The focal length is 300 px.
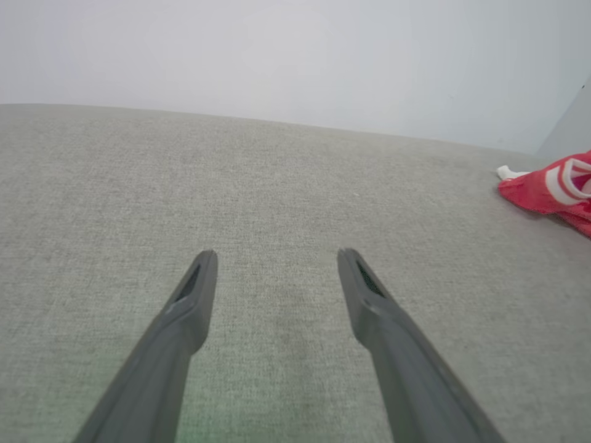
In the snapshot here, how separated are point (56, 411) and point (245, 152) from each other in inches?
8.62

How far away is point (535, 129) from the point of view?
2.135 ft

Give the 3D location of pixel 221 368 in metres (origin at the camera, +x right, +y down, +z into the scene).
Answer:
(-0.032, 0.065, 0.133)

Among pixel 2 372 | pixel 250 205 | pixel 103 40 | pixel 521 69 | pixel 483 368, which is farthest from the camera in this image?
pixel 521 69

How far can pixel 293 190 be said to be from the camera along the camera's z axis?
0.24 meters

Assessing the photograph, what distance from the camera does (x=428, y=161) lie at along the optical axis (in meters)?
0.32

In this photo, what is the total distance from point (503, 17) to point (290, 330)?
0.62m

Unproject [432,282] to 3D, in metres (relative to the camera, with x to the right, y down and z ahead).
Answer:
(0.082, 0.036, 0.188)

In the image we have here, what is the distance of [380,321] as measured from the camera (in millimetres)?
75

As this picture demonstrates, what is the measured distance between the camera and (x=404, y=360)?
0.217ft

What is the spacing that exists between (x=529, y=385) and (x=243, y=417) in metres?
0.14

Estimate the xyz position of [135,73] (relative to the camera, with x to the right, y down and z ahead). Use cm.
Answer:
(-24.8, -22.9, 44.4)

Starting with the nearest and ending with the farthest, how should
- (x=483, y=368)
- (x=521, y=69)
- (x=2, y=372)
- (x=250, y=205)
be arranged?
(x=2, y=372) < (x=483, y=368) < (x=250, y=205) < (x=521, y=69)

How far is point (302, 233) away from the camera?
0.657 feet

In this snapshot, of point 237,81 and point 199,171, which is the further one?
point 237,81

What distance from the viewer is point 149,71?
1.460ft

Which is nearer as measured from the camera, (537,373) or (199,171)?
(537,373)

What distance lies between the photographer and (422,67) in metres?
0.52

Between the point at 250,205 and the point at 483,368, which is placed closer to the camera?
the point at 483,368

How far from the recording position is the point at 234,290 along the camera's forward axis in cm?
16.1

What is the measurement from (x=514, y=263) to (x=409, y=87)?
1.388 ft

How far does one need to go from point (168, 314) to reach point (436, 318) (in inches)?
5.80

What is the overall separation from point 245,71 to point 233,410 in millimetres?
473
